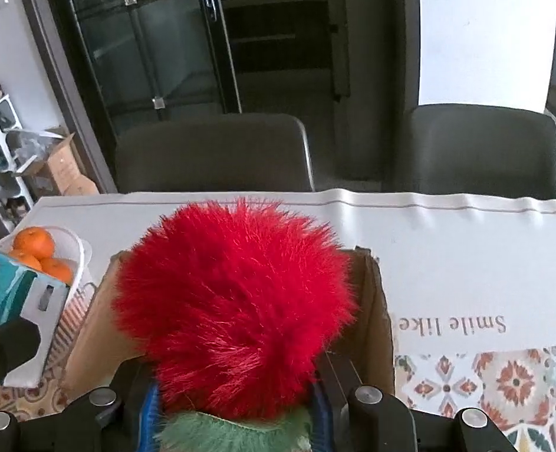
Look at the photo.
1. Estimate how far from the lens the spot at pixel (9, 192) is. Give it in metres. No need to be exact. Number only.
1.6
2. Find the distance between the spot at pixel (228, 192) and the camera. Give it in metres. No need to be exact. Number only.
0.6
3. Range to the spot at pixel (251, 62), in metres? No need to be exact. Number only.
3.0
